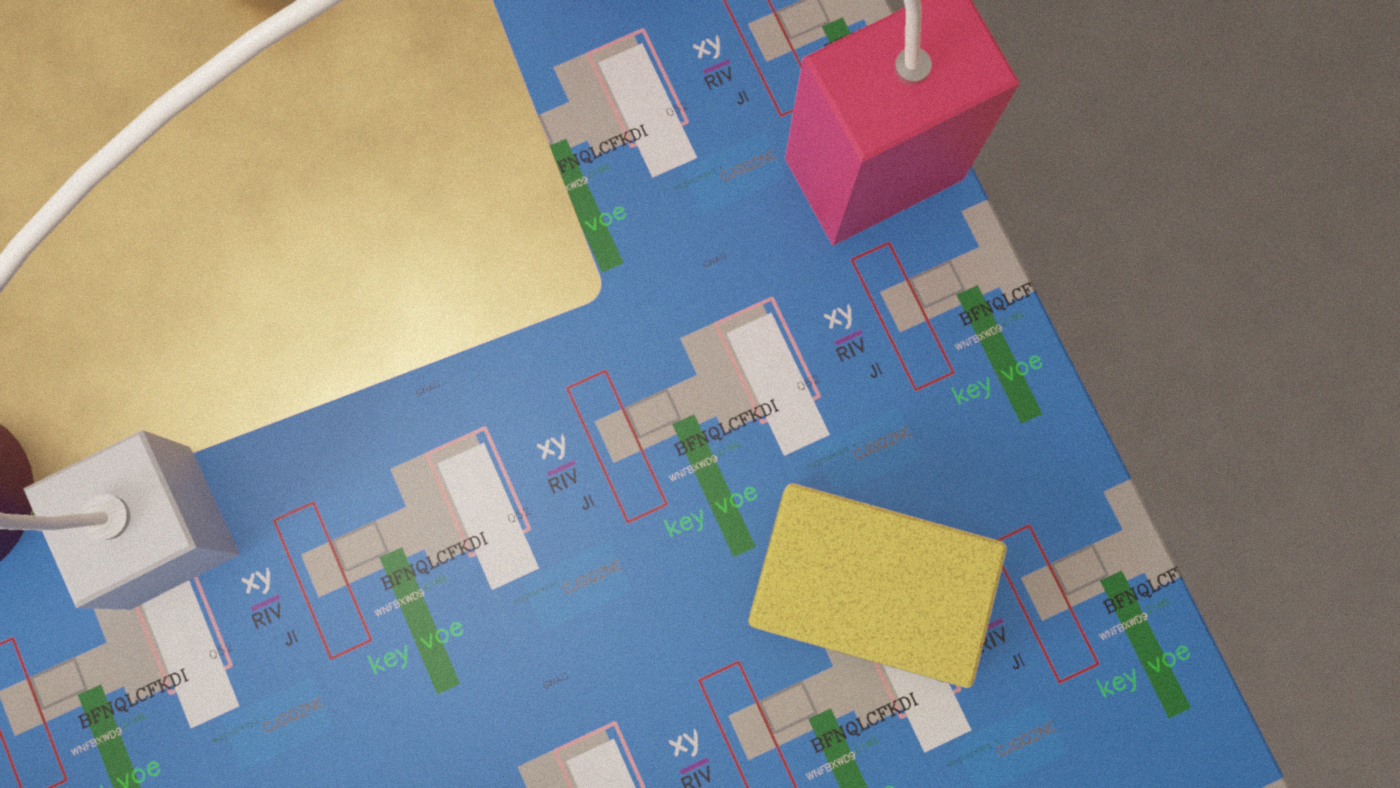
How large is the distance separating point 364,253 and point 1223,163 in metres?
1.25

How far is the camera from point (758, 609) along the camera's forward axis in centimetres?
69.4

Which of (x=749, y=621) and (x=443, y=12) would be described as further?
(x=443, y=12)

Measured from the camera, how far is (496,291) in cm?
75.3

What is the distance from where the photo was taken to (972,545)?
2.292 feet

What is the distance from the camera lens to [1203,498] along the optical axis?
5.365 feet

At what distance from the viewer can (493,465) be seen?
0.74 m

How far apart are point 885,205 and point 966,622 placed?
0.691 ft

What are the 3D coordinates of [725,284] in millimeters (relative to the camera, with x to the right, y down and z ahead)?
(13, -57, 754)

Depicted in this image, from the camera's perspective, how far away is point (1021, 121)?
1.71 m

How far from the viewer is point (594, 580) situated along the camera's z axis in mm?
729

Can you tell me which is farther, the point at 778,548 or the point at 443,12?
the point at 443,12

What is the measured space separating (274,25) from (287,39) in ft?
1.37

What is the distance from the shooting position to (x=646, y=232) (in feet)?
2.49

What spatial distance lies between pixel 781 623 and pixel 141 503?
30.5 centimetres

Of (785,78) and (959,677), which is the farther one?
(785,78)

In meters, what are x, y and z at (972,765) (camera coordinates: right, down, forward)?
(0.135, 0.184, 0.714)

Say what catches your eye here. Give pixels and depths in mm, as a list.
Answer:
- sponge [878,585]: 696 mm
